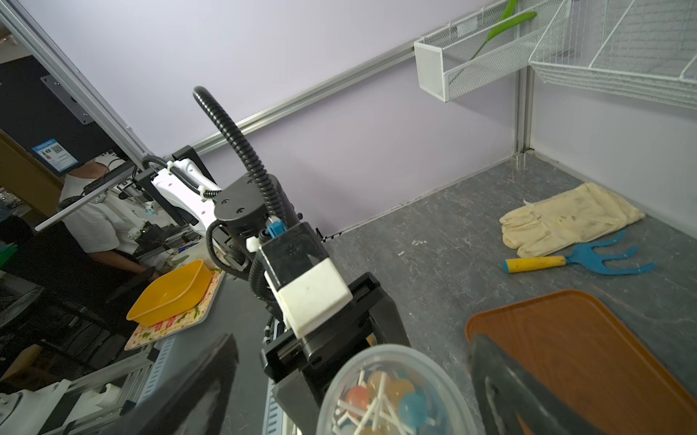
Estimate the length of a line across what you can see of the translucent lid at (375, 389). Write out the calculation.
Physical size ≈ 5.5 cm
Edge pixels: (328, 389), (457, 389)
Apparent size = 457 − 328 = 129 px
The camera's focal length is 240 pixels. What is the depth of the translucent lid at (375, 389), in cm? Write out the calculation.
Distance = focal length × physical size / apparent size = 240 × 5.5 / 129 = 10.2 cm
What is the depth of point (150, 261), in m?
1.189
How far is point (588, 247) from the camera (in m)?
0.474
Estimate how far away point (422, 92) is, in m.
0.660
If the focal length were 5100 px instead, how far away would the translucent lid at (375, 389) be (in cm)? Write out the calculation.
Distance = focal length × physical size / apparent size = 5100 × 5.5 / 129 = 217.4 cm
